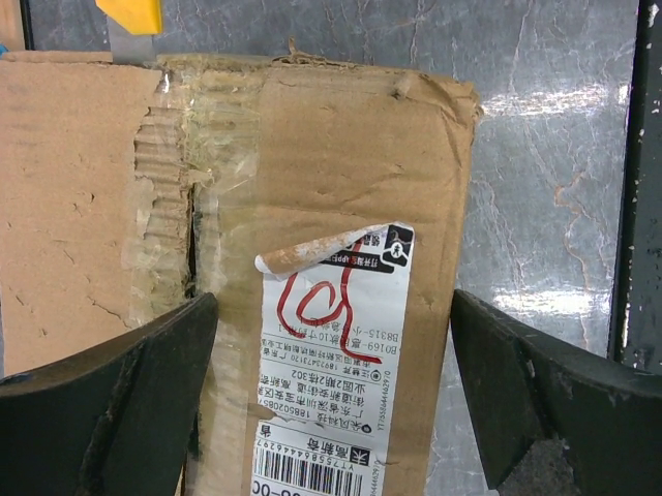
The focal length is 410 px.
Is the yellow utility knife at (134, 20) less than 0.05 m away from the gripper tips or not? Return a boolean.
False
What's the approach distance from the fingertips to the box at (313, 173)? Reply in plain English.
Projected onto the approach axis, the distance from the fingertips to the box at (313, 173) comes to 0.02 m.
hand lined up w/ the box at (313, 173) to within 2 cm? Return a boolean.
False
